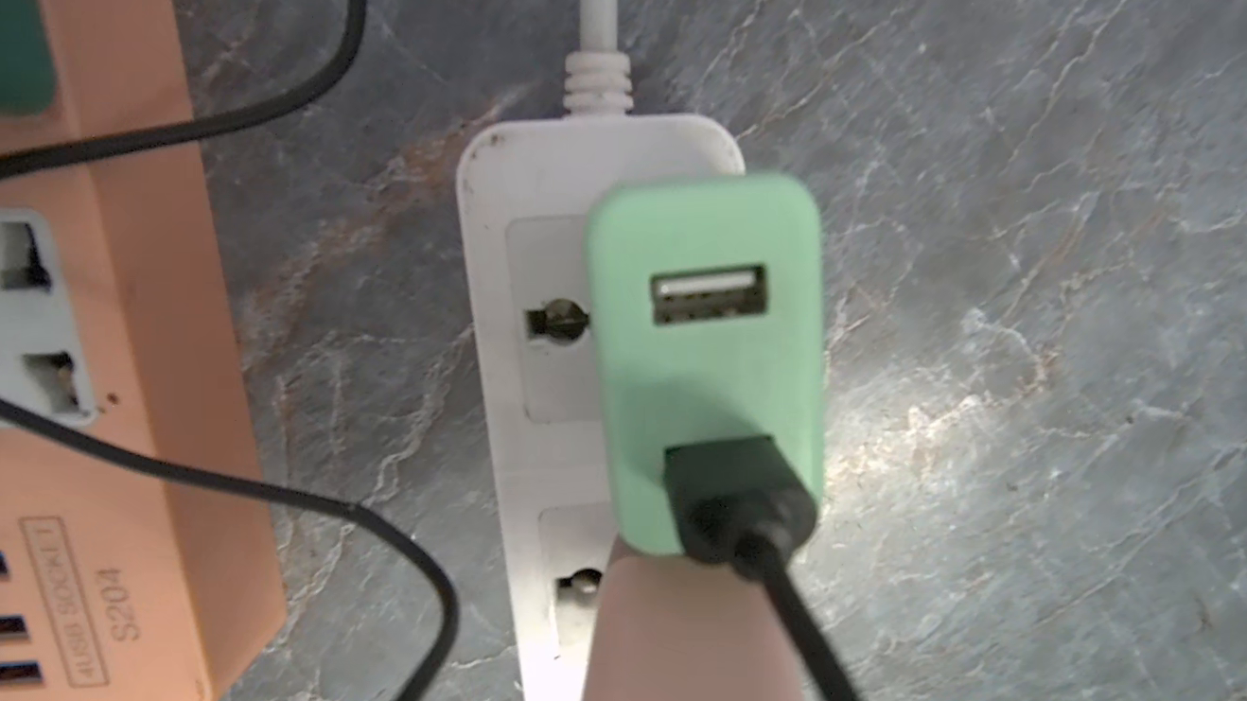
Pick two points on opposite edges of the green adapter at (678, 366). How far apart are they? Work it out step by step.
Real size ≈ 2.4 cm
Opposite edges: (599, 372), (822, 357)
Apparent size = √((822 - 599)² + (372 - 357)²) = 224 px
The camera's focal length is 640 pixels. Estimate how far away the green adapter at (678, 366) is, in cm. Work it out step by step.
Depth = focal length × real size / apparent size = 640 × 2.4 / 224 = 6.9 cm
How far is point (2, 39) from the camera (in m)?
0.084
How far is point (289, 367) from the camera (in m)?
0.139
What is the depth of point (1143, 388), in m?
0.160
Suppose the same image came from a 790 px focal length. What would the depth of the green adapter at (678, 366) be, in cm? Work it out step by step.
Depth = focal length × real size / apparent size = 790 × 2.4 / 224 = 8.5 cm
